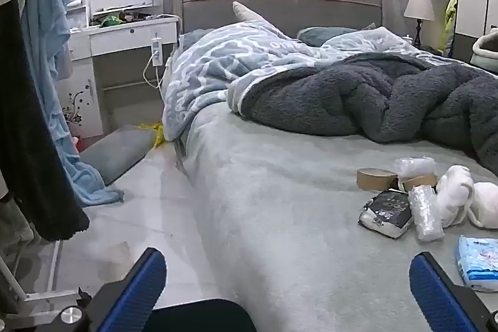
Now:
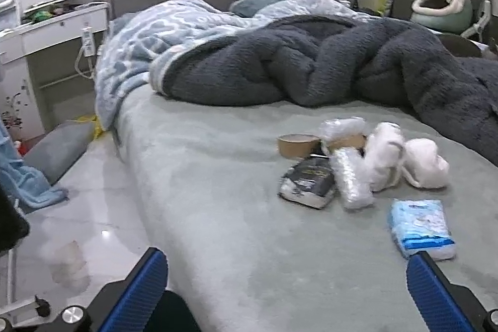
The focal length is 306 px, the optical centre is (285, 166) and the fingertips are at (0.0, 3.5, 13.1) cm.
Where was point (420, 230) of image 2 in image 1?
[482, 264]
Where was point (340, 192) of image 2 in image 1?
[415, 225]
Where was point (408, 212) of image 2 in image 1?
[473, 248]
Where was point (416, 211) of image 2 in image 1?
[479, 247]
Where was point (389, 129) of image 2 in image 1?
[461, 172]
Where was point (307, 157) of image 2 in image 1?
[385, 191]
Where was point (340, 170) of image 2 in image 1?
[417, 206]
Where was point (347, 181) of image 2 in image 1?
[423, 215]
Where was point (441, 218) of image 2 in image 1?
out of view
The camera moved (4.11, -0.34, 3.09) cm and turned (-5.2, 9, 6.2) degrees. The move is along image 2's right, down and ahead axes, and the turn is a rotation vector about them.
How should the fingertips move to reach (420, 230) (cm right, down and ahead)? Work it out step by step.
Match in image 1: (482, 264)
Lens distortion: too large to triangulate
Depth by eye ≈ 25.5 cm
Right of the camera ≈ 12.3 cm
Down from the camera ≈ 5.8 cm
Offset = (right, down, depth) - fingertips = (12.3, 5.8, 25.5) - (0.0, 3.5, 13.1) = (12.3, 2.3, 12.4) cm
If I closed now, would that point be between the fingertips? no
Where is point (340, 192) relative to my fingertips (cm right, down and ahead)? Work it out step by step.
Match in image 1: (415, 225)
Lens distortion: too large to triangulate
Depth by eye ≈ 30.2 cm
Right of the camera = (x - centre x) × depth / focal length = (340 - 285) × 30.2 / 306 = 5.4 cm
Down from the camera = (y - centre y) × depth / focal length = (192 - 166) × 30.2 / 306 = 2.6 cm
Offset = (right, down, depth) - fingertips = (5.4, 2.6, 30.2) - (0.0, 3.5, 13.1) = (5.4, -0.9, 17.1) cm
If I closed now, would that point be between the fingertips? no
